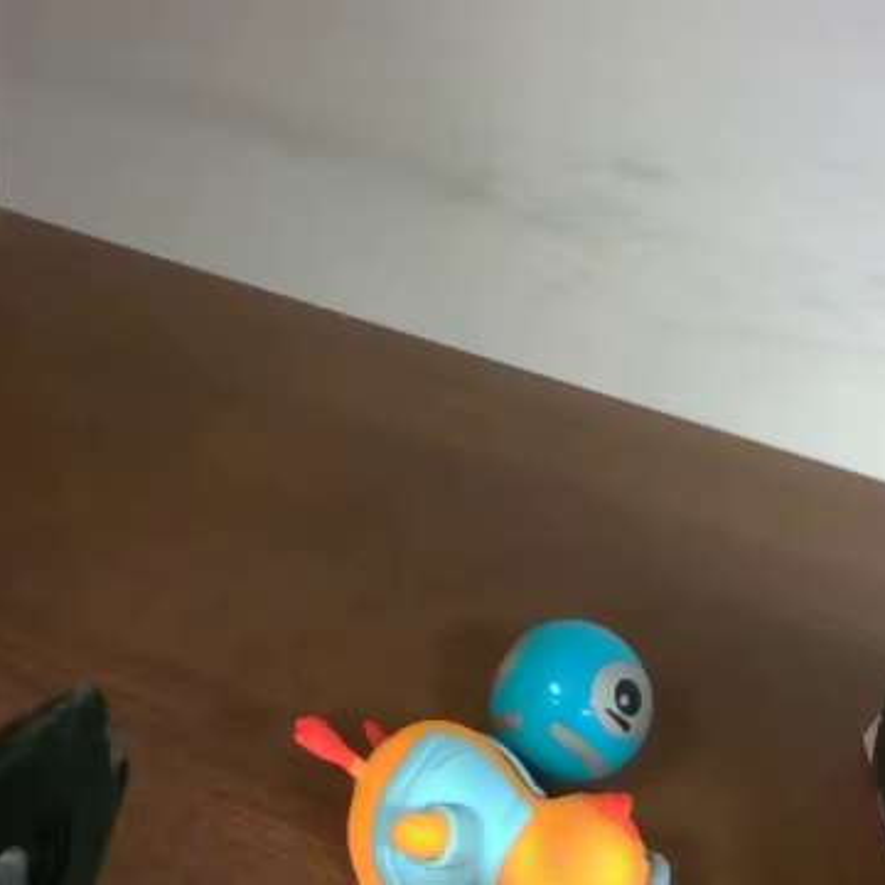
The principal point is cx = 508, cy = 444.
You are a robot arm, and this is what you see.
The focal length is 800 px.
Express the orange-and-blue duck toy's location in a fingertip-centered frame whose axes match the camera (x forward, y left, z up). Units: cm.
(12.5, 1.3, -7.2)

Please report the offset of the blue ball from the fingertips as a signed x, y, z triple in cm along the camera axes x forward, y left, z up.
(17.6, -2.3, -4.9)

